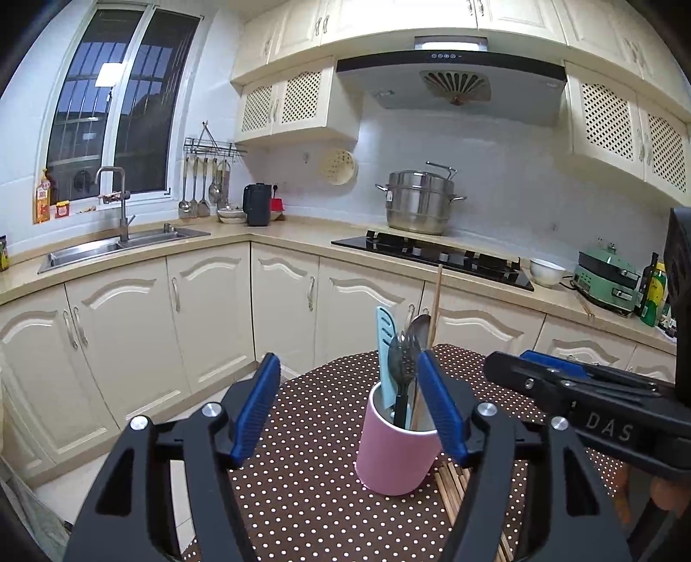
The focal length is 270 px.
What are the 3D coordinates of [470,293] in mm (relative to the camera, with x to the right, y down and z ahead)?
(362, 11, 728)

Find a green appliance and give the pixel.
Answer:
[609, 277]

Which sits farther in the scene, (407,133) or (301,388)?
(407,133)

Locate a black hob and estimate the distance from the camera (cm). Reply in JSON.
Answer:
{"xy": [432, 255], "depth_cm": 88.4}

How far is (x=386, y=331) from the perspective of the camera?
0.807ft

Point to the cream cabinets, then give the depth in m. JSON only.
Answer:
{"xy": [207, 320], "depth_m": 1.038}

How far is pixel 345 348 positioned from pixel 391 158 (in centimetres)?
99.3

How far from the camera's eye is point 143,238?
906 millimetres

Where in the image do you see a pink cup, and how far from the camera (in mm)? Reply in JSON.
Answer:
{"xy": [395, 454], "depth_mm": 188}

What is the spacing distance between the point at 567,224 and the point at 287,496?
1378 mm

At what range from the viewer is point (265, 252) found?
3.654ft

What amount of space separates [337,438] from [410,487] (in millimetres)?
108

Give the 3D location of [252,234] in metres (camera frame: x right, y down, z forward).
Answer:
(-0.425, -0.243, 1.119)

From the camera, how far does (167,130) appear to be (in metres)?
1.070

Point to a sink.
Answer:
(117, 249)

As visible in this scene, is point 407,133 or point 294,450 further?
point 407,133

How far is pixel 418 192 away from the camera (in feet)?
3.042

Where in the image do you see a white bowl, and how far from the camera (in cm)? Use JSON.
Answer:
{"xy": [546, 273], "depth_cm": 71.7}

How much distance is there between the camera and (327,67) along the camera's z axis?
0.988 meters

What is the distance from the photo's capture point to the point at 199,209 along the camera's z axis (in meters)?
1.362

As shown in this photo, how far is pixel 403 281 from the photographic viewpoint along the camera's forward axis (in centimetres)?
83.1

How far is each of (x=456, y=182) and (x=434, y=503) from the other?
1285 mm

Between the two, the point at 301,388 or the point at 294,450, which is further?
the point at 301,388
